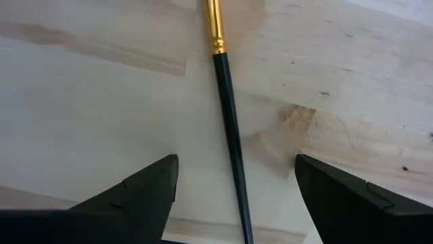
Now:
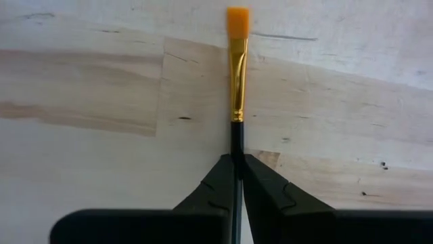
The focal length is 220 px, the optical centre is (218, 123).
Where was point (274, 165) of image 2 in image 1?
[308, 123]
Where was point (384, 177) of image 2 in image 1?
[430, 151]
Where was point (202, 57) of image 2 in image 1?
out of view
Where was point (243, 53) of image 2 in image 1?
out of view
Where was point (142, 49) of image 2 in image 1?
out of view
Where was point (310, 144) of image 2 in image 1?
[351, 103]
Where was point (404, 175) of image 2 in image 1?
out of view
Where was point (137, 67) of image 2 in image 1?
out of view
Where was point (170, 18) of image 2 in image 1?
out of view
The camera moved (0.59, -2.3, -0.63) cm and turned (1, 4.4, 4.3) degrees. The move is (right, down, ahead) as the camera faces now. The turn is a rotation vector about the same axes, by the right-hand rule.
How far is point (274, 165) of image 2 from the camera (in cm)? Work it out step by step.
In image 1: (308, 123)
Lens distortion: small
Corrected for the turn = (308, 123) rotated by (-1, -4.4, -4.3) degrees = (289, 121)
Shift in y = 121 - 165 = -44 px
Pixels from centre = 121 - 123 = -2 px
Depth = (focal length * move down - pixels from centre * move ahead) / shift = (220 * (-2.3) - (-2) * (-0.63)) / (-44) = (-506 - 1.26) / (-44) = -507.26 / (-44) = 11.5 cm
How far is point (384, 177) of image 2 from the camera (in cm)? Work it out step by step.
In image 1: (430, 151)
Lens distortion: small
Corrected for the turn = (430, 151) rotated by (-1, -4.4, -4.3) degrees = (401, 139)
Shift in y = 139 - 177 = -38 px
Pixels from centre = 139 - 123 = 16 px
Depth = (focal length * move down - pixels from centre * move ahead) / shift = (220 * (-2.3) - 16 * (-0.63)) / (-38) = (-506 - (-10.08)) / (-38) = -495.92 / (-38) = 13.1 cm
